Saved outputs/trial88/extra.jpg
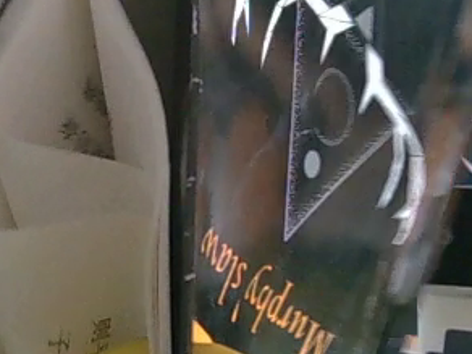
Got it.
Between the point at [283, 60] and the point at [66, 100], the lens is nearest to the point at [66, 100].
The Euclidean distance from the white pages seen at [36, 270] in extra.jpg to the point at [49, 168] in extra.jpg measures 1.5 centimetres.
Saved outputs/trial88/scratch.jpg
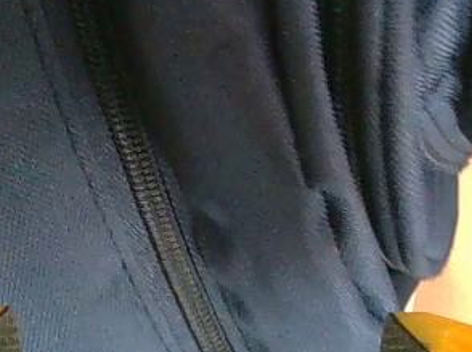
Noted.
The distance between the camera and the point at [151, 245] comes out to 11.8 centimetres.
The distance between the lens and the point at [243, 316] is 13.0 centimetres.
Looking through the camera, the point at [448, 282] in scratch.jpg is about 75.2 centimetres away.
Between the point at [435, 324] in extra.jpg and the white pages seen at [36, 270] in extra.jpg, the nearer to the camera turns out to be the white pages seen at [36, 270] in extra.jpg.
